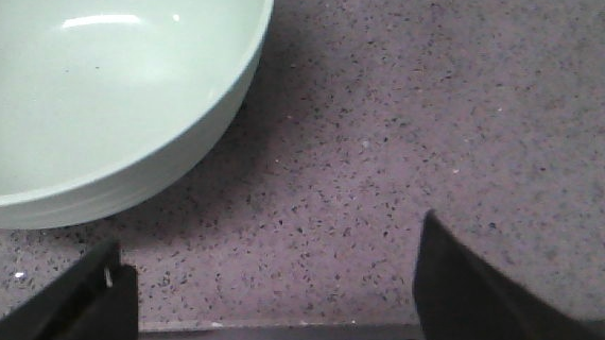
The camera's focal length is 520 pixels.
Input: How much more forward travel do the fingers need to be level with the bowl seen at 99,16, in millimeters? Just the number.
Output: 216
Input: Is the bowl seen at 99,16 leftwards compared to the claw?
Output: Yes
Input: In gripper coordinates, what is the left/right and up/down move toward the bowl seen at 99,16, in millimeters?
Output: left 101, up 25
